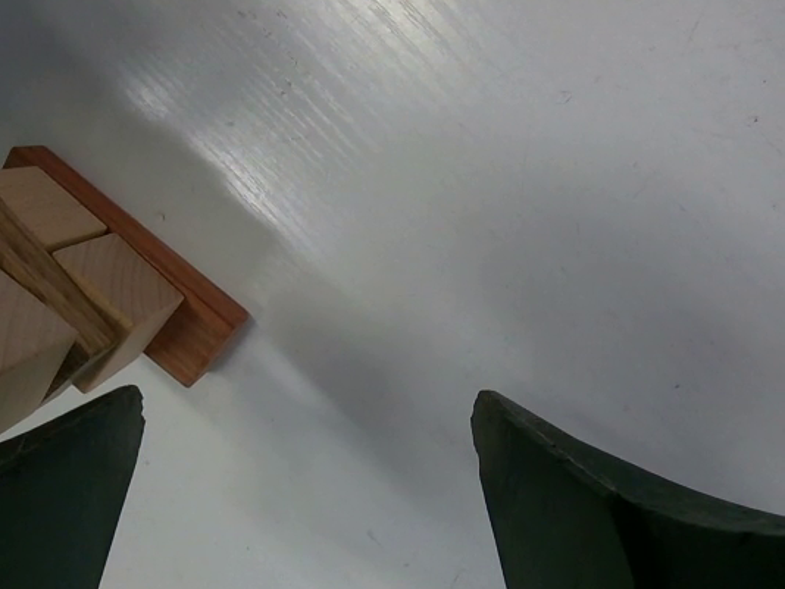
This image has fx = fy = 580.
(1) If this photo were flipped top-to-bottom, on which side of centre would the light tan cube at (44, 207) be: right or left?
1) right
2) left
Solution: 2
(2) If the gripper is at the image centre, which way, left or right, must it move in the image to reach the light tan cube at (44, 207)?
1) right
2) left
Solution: 2
